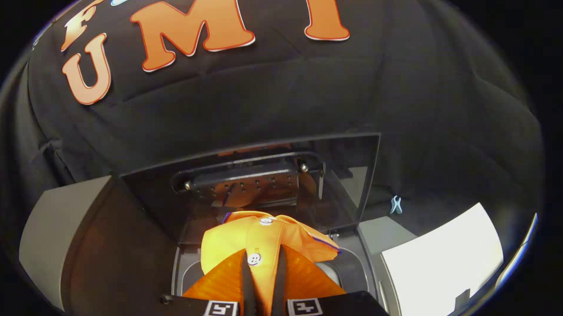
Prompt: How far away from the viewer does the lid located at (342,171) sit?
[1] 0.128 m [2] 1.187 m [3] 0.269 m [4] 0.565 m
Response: [3]

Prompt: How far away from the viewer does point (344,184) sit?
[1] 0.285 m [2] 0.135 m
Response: [1]

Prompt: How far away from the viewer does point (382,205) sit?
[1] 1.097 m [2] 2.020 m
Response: [1]

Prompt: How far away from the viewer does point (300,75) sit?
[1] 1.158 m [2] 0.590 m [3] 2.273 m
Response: [2]

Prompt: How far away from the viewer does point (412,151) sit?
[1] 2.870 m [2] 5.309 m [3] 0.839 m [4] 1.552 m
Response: [3]

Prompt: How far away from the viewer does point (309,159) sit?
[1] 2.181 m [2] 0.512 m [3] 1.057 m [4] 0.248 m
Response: [4]

